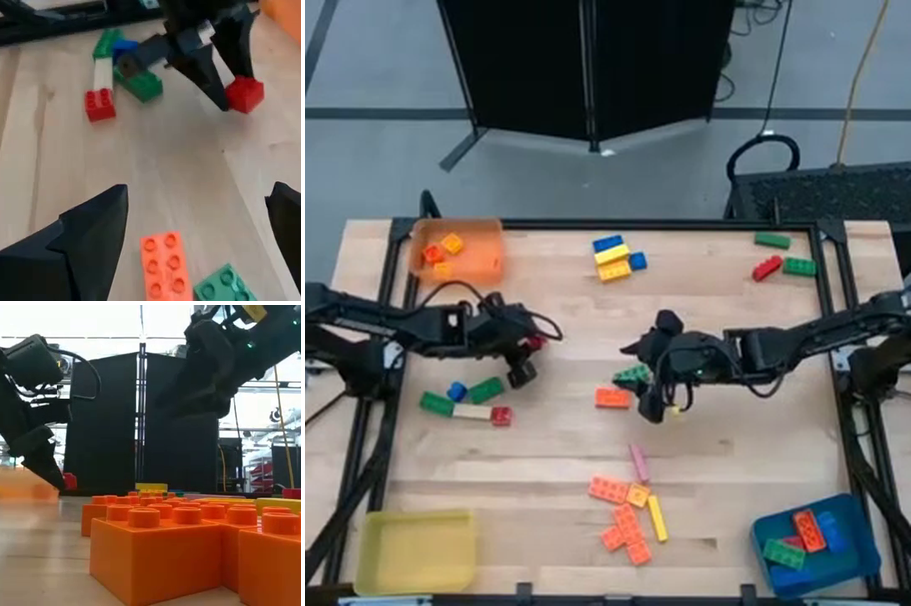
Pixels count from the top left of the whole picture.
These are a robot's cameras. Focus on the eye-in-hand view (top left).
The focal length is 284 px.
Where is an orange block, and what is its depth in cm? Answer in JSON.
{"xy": [165, 266], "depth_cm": 20.3}
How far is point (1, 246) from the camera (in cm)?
24.1
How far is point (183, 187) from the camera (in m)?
0.266
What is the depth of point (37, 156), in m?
0.303
